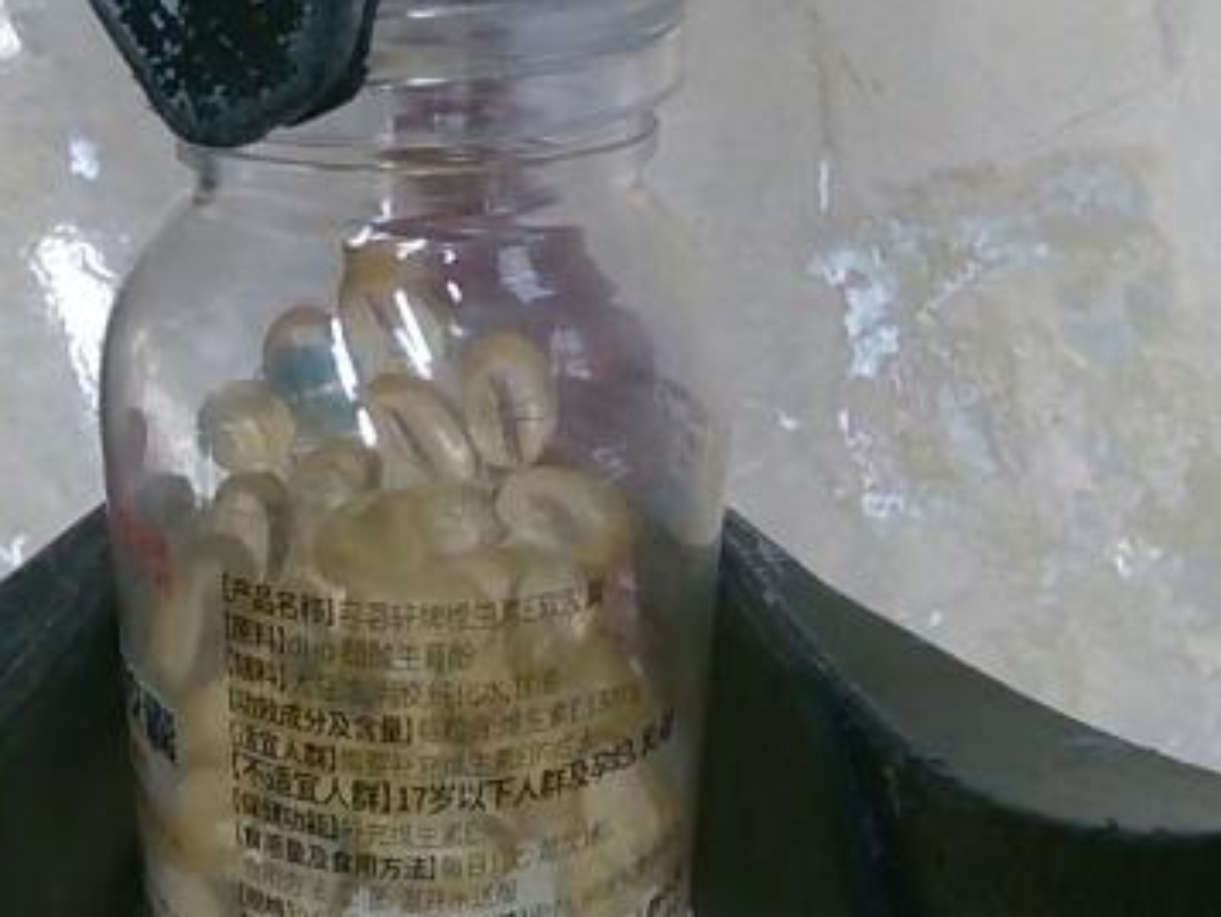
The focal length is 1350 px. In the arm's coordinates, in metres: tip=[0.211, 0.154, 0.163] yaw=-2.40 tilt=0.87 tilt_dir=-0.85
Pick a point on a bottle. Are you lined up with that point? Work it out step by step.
Bottle: at (418, 395)
Going straight down, the gripper lands at: (421, 507)
Gap right in the image ~ -0.001 m
Gap up in the image ~ 0.016 m
Image right, in the arm's axes = (cos(yaw), sin(yaw)) = (cos(-2.40), sin(-2.40)) = (-0.737, -0.675)
Image up, in the arm's axes = (-sin(yaw), cos(yaw)) = (0.675, -0.737)
Move = gap right * image right + gap up * image up = -0.001 * (-0.737, -0.675) + 0.016 * (0.675, -0.737) = (0.012, -0.011) m
Goal = tip + move = (0.211, 0.154) + (0.012, -0.011) = (0.223, 0.143) m
Distance to move = sqrt(0.012**2 + (-0.011)**2) = 0.016 m
Lined up (within 0.02 m)? 0.016 < 0.02, so yes
